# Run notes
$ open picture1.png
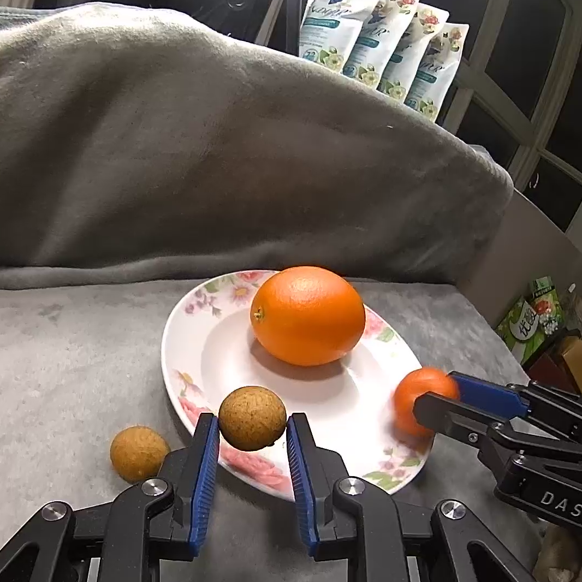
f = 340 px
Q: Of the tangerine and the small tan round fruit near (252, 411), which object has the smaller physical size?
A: the small tan round fruit
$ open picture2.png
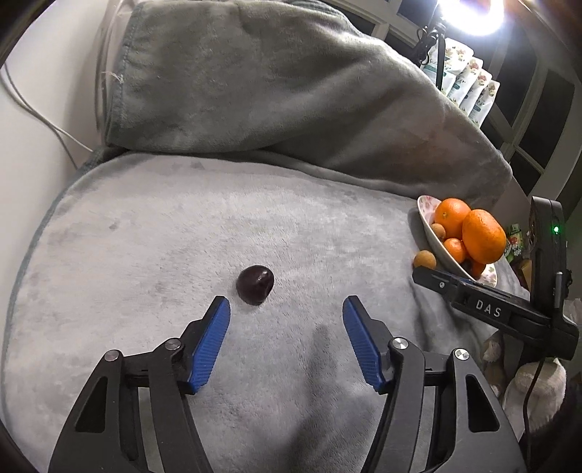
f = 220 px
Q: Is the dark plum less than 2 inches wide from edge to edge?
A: yes
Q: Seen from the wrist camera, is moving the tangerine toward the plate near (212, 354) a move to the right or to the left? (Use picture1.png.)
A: left
